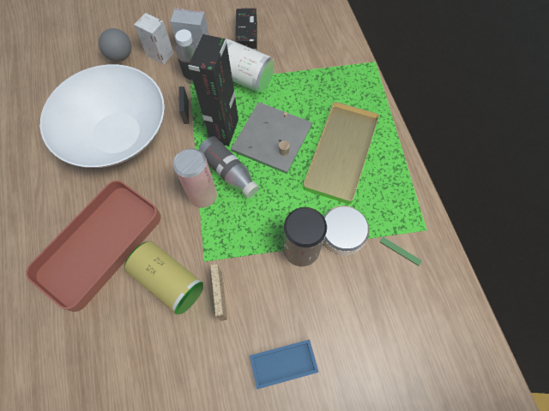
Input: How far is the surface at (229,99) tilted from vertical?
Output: 0 deg
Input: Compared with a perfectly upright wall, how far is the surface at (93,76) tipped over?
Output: 32 deg
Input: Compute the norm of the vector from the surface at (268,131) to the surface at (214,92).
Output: 17.8 cm
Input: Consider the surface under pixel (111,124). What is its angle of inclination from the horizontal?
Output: 0 deg
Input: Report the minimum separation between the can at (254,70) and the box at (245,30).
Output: 1.3 cm
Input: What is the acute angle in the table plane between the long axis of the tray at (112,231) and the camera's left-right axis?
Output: 54 deg
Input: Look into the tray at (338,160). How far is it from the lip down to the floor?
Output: 1.4 cm
